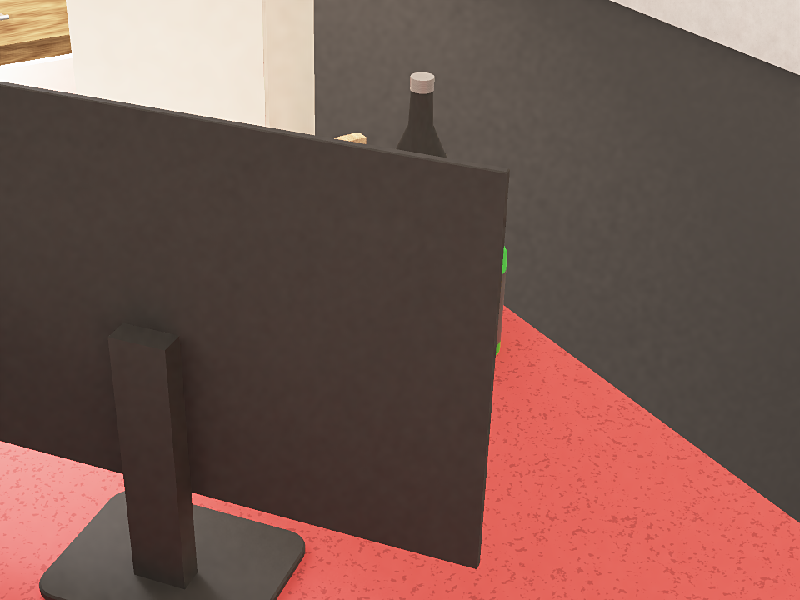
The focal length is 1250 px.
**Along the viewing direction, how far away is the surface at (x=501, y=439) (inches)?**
56

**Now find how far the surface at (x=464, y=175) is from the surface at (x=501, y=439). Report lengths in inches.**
23

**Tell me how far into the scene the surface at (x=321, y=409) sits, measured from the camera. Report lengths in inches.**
42

